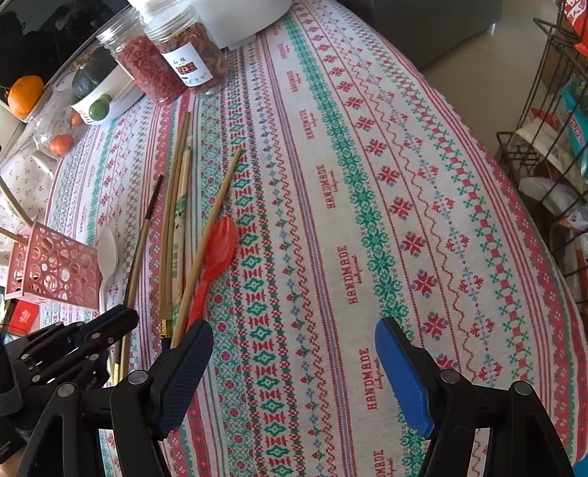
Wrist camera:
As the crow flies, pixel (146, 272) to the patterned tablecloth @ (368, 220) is 20.3 cm.
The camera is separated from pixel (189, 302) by 20.2 cm.
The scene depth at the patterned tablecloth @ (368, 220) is 19.0 cm.
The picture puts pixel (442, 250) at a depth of 16.8 cm.
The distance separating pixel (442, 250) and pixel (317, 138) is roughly 14.0 cm.
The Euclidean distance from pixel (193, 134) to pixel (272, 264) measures 18.5 cm.
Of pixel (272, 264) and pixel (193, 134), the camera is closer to pixel (272, 264).
